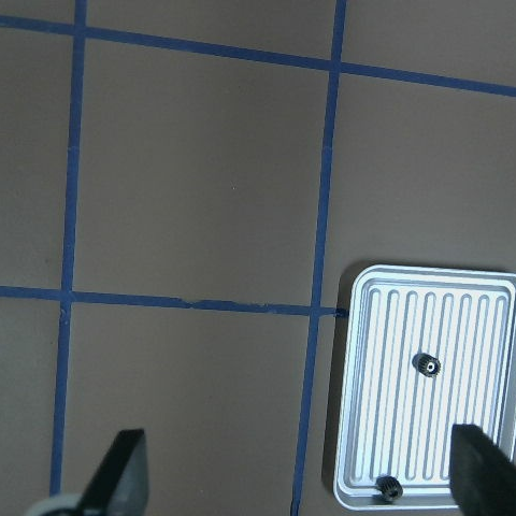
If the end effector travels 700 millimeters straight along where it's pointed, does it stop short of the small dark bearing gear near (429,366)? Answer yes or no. no
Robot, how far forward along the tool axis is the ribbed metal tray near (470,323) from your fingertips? approx. 365 millimeters
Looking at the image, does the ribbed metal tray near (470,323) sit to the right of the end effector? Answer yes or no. yes
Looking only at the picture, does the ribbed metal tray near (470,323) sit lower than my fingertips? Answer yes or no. no
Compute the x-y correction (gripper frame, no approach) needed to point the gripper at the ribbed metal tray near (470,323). 211 millimeters right, then 52 millimeters down
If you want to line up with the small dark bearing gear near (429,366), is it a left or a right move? right
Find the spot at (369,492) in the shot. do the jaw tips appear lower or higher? higher
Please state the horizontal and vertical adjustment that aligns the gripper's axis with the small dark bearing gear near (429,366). 165 millimeters right, then 94 millimeters down
